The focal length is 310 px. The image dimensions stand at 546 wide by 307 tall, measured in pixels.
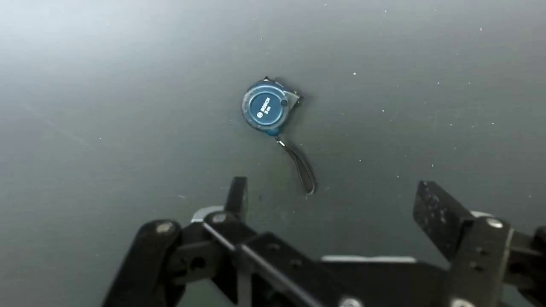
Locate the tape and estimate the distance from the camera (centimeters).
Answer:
[265,106], 37.3 centimeters

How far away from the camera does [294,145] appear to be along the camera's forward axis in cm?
42.0

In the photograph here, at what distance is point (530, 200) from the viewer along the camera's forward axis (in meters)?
0.42

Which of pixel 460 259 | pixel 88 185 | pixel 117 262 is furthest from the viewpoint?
pixel 117 262

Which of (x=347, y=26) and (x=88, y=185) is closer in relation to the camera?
(x=347, y=26)

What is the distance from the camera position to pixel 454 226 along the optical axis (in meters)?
0.13

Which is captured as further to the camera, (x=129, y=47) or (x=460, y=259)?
(x=129, y=47)

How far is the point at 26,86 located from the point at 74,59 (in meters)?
0.09

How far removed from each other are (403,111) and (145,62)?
1.095 ft

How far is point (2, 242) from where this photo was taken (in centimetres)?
52.3

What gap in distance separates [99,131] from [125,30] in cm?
14.6

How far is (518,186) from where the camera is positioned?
41.3 cm

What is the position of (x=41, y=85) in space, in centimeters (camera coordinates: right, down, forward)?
(-31.6, -9.4, 42.4)

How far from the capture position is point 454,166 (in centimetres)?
41.1

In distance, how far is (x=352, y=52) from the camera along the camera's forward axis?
1.230 feet

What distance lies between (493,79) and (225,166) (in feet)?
1.16

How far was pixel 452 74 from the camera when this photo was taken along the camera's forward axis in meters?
0.37

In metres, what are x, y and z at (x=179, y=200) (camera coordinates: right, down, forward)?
(-0.143, 0.067, 0.465)
